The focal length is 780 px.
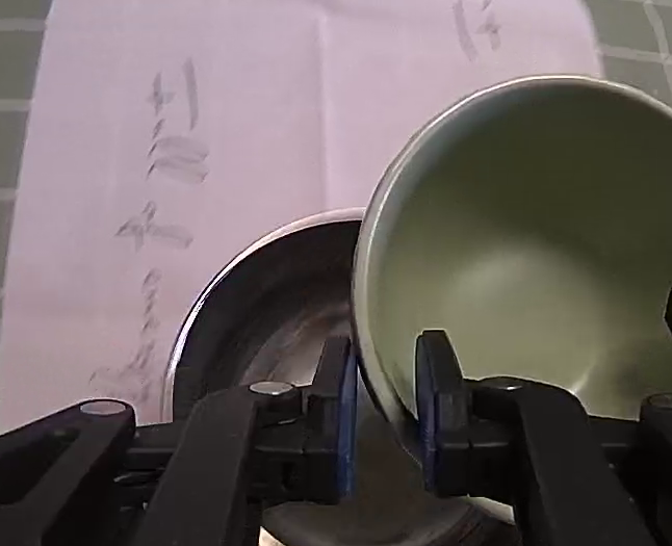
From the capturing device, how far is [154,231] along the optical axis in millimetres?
336

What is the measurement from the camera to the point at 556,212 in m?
0.191

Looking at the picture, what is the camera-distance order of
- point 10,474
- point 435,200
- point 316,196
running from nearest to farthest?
point 10,474
point 435,200
point 316,196

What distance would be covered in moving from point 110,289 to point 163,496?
0.258 meters

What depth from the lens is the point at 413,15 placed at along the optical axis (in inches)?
15.68

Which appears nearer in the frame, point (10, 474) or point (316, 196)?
point (10, 474)

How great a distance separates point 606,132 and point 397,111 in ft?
0.686

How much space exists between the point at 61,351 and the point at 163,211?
0.077m

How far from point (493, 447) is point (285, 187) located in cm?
26.1

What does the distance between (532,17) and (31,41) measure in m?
0.273

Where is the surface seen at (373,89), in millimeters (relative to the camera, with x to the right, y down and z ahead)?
(18, -90, 377)

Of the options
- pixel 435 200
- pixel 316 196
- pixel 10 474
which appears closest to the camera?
pixel 10 474

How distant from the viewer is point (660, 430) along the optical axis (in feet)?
0.292

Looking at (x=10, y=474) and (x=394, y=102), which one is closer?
(x=10, y=474)

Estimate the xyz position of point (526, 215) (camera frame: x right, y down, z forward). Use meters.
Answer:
(0.048, -0.014, 0.192)

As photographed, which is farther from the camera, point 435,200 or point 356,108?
point 356,108

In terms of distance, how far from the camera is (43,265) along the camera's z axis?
324mm

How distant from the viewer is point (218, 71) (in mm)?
370

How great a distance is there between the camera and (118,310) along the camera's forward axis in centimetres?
32.1

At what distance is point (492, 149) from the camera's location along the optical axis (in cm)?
17.8

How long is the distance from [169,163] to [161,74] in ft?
0.165

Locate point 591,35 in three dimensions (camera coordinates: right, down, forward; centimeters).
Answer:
(14.6, -13.4, 41.2)

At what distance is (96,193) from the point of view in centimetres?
33.9
